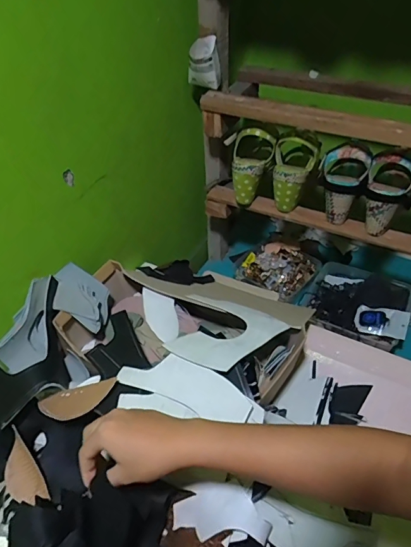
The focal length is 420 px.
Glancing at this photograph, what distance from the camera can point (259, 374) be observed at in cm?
54.3

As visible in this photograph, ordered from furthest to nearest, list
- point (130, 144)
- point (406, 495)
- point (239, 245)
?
point (239, 245) → point (130, 144) → point (406, 495)

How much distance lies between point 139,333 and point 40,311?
0.494 ft

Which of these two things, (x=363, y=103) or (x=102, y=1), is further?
(x=363, y=103)

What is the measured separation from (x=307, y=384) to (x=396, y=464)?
315mm

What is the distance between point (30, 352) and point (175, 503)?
30.6 centimetres

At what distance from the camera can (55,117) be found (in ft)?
1.951

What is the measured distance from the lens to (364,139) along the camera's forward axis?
70.8 cm

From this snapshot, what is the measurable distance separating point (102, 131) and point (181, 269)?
11.41 inches

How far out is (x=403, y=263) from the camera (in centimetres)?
105.0

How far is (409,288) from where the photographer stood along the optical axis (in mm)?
903

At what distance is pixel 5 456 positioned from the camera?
56.0 centimetres

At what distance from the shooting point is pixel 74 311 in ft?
2.141

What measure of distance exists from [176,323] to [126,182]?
284 millimetres

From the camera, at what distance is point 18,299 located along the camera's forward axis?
0.616 m

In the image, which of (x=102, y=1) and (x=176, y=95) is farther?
(x=176, y=95)

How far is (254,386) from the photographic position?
532mm

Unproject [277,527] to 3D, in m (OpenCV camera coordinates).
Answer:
(0.083, 0.290, 0.480)

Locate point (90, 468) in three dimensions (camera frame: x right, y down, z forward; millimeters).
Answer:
(-115, 195, 420)

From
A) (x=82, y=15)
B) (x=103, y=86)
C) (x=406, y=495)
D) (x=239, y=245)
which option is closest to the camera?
(x=406, y=495)

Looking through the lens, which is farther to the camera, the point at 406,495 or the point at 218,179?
the point at 218,179

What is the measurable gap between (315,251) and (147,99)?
60.8 cm

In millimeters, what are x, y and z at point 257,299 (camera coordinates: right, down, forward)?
(99, 49, 809)
